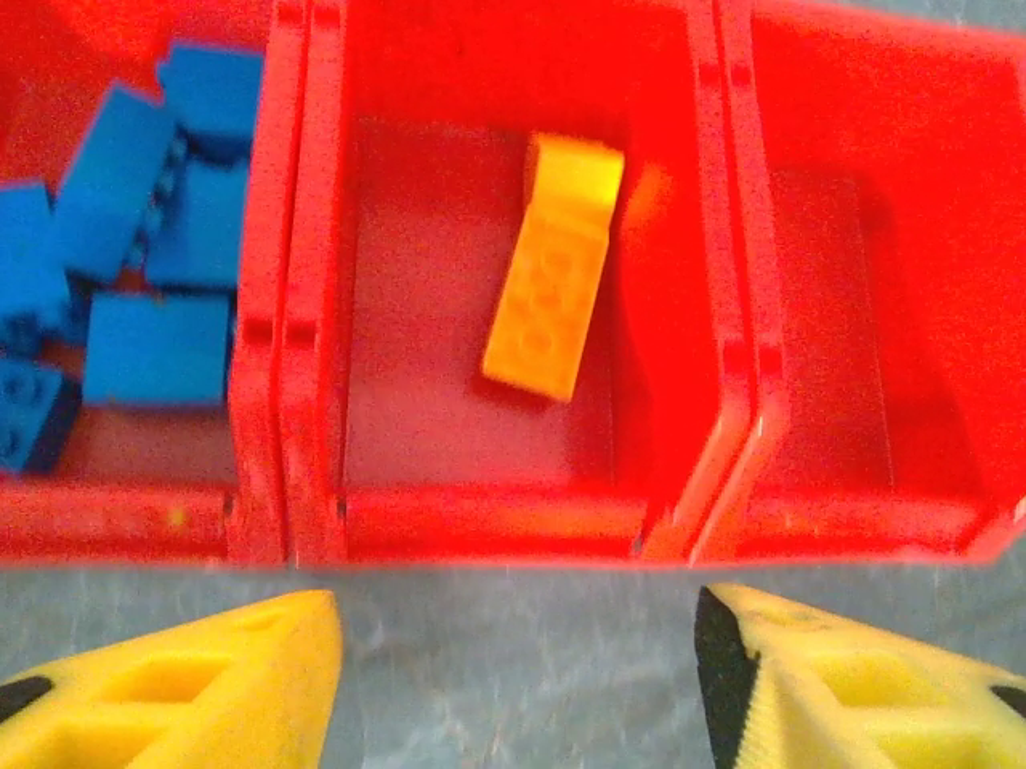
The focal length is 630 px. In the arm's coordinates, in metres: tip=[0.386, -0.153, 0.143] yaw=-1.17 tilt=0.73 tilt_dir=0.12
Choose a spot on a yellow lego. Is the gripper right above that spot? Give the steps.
Yellow lego: pixel (553, 265)
Going straight down, the gripper lands at: (427, 575)
Gap right in the image ≈ 0.040 m
Gap up in the image ≈ 0.107 m
Image right, in the arm's axes = (cos(yaw), sin(yaw)) = (cos(-1.17), sin(-1.17)) = (0.390, -0.921)
Image up, in the arm's axes = (-sin(yaw), cos(yaw)) = (0.921, 0.390)
Move = gap right * image right + gap up * image up = 0.040 * (0.390, -0.921) + 0.107 * (0.921, 0.390) = (0.114, 0.005) m
New position = tip + move = (0.386, -0.153) + (0.114, 0.005) = (0.500, -0.148) m
Distance to move = sqrt(0.114^2 + 0.005^2) = 0.114 m
Lined up (within 0.02 m)? 0.114 >= 0.02, so no
